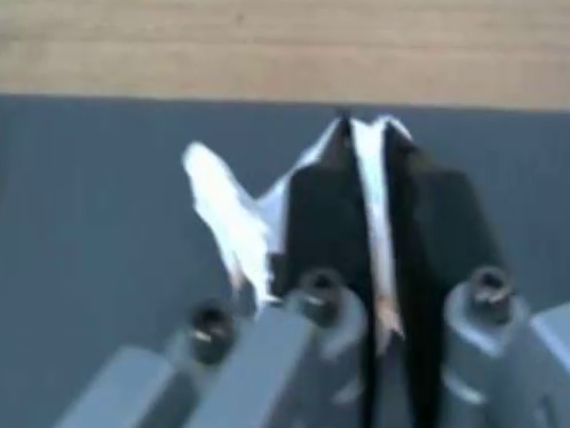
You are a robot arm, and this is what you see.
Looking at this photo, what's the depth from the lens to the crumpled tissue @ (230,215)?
0.151 metres
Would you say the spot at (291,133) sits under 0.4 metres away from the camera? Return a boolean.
true
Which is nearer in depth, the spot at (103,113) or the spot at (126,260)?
the spot at (126,260)
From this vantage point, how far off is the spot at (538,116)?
0.206 metres
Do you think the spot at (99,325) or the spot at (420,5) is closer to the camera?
the spot at (99,325)
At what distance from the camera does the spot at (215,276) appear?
0.176 metres
